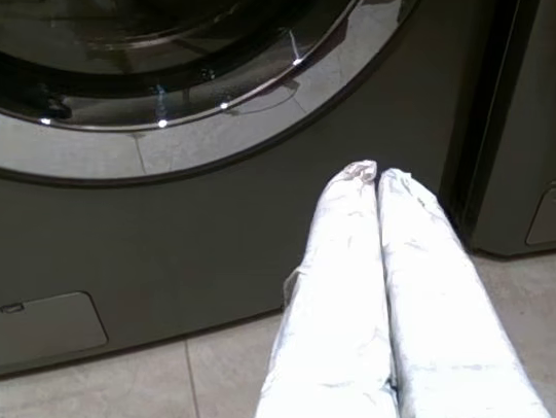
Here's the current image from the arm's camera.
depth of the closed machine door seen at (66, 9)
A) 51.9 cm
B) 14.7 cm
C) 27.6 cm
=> A
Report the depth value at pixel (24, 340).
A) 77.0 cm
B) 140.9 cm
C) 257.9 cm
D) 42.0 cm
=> A
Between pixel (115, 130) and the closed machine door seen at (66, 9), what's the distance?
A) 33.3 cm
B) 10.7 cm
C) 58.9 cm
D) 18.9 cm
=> B
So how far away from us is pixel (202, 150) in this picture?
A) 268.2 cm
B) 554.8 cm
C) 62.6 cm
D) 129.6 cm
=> C
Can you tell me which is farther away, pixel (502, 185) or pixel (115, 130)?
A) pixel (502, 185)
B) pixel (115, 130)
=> A
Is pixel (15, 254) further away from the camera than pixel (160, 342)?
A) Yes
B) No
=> B
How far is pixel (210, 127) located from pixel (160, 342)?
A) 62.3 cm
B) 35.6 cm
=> B
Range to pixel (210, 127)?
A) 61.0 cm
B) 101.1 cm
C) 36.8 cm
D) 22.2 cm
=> A
